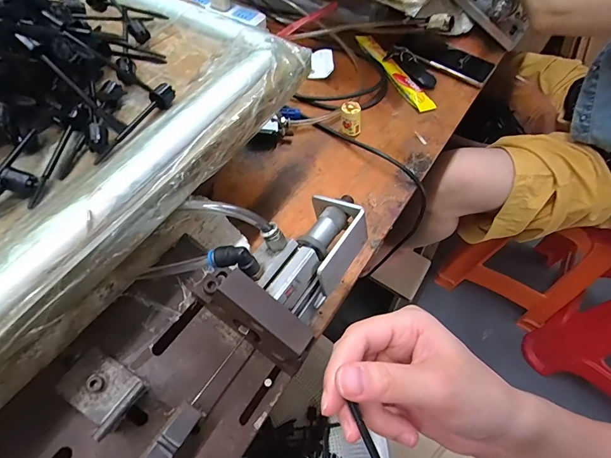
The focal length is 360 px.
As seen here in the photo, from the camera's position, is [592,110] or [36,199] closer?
[36,199]

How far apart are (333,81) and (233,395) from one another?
0.466 meters

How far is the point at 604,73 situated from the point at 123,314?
2.528 feet

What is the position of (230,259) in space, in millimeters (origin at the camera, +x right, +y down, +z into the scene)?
(-52, 21, 250)

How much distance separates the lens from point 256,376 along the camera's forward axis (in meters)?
0.287

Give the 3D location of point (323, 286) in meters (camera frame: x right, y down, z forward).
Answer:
(0.014, 0.046, 0.287)

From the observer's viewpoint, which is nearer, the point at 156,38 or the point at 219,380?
the point at 219,380

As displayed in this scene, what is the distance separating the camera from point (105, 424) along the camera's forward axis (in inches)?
8.12

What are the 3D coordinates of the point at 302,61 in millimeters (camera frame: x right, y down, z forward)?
(-2, -162, 348)

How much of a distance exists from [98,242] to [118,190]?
3.5 cm

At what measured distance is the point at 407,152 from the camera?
484 mm

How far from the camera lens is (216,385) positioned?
0.899ft

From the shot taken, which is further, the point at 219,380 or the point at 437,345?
the point at 219,380

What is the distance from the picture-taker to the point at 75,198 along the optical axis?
8.63 inches

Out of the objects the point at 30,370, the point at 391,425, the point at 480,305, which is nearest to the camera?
the point at 391,425

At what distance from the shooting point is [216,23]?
350mm

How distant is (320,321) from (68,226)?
22.3cm

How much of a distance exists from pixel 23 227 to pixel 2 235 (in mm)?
13

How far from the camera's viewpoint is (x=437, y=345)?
20.5 cm

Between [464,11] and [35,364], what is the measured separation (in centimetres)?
79.9

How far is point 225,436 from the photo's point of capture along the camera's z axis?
0.265 metres

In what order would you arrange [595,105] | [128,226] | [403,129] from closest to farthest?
[128,226]
[403,129]
[595,105]

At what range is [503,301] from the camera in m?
1.112
